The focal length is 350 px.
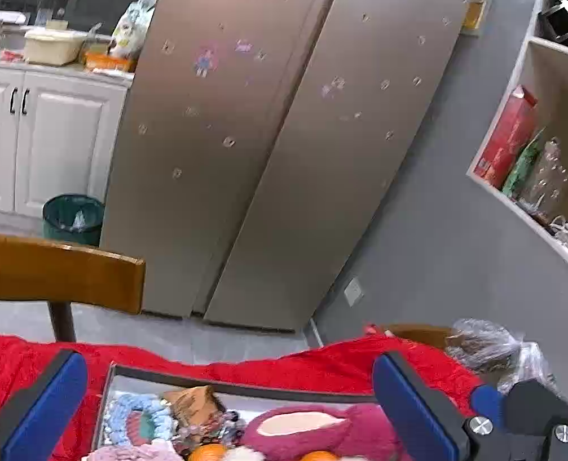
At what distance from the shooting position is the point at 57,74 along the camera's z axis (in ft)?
3.344

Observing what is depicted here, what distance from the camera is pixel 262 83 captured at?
0.896 metres

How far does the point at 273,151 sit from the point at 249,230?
0.919ft

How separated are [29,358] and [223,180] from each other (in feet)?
2.761

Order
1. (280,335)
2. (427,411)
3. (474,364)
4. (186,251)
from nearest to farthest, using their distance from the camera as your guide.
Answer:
(427,411) → (474,364) → (186,251) → (280,335)

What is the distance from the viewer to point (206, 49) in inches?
31.59

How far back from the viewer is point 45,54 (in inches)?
39.75

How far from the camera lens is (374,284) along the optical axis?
1250 mm

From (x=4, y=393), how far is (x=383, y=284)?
1.182 m

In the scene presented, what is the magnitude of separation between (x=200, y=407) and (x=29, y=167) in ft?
4.704

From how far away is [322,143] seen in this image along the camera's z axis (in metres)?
1.035

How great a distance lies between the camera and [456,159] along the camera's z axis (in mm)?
1002

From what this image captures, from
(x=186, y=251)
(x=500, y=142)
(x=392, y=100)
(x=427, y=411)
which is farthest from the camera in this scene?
(x=186, y=251)

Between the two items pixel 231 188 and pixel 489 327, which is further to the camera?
pixel 231 188

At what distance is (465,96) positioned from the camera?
3.206 ft

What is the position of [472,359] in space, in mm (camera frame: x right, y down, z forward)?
(379, 240, 573)

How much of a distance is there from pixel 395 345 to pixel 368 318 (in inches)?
33.69

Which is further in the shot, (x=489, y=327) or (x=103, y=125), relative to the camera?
(x=103, y=125)

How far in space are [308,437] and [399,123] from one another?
104.4cm

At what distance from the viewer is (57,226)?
105.9 cm

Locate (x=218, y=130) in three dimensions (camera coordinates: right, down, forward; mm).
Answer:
(-179, -284, 936)

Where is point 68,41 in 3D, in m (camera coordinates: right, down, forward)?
(-0.823, -0.786, 1.041)
